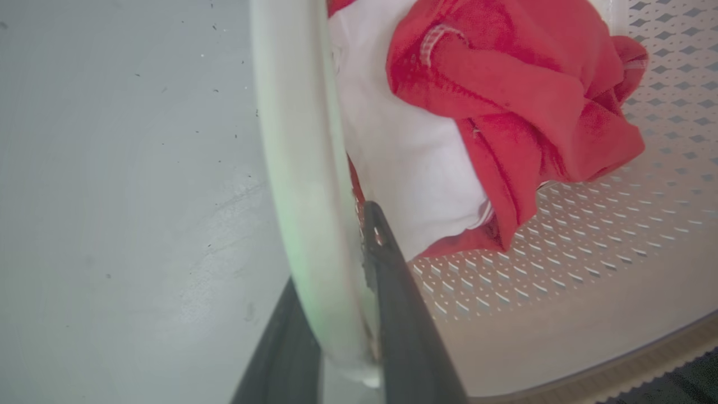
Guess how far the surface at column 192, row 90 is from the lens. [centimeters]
21.1
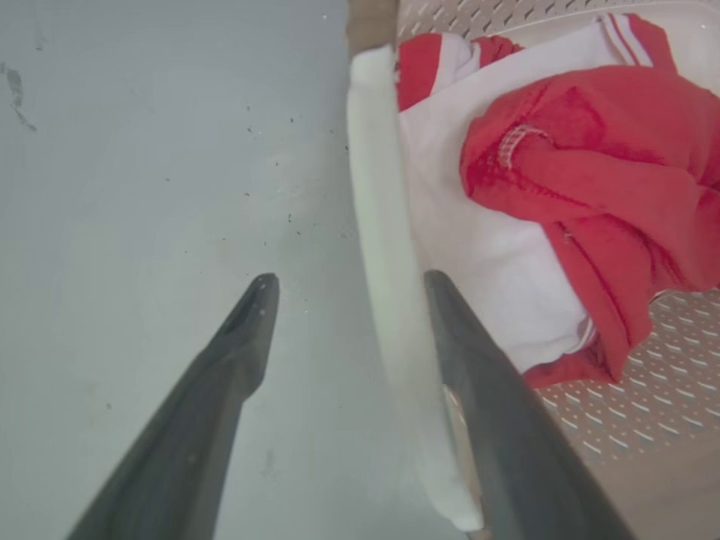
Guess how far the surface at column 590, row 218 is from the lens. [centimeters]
16.2
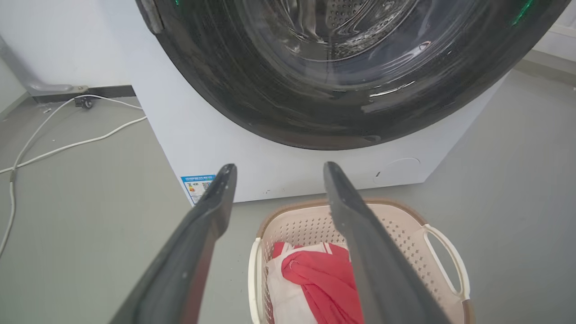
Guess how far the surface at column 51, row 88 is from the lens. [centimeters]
86.8
